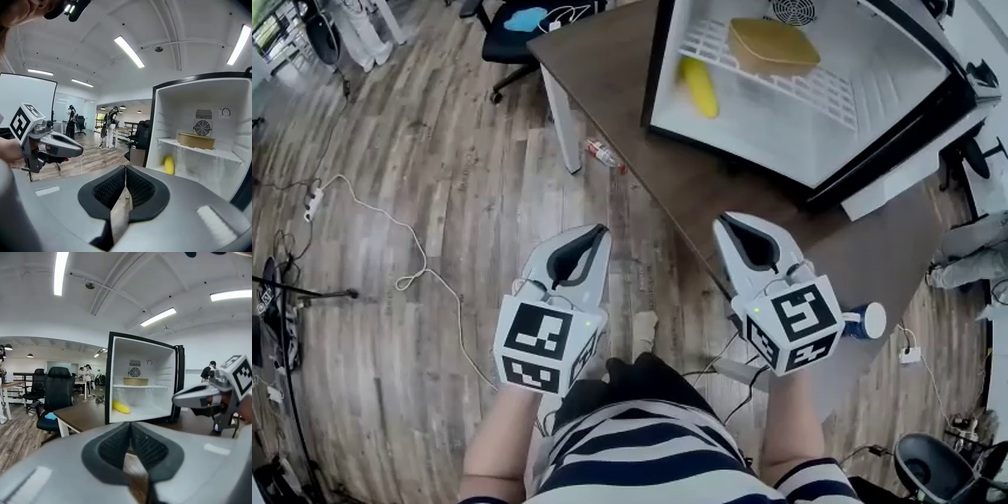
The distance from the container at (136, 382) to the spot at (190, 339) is 360.0 cm.
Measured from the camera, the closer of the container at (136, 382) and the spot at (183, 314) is the container at (136, 382).
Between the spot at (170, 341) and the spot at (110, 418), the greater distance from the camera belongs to the spot at (170, 341).
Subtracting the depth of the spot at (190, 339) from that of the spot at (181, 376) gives -217.8 cm.
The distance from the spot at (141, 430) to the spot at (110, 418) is 34.9 cm.
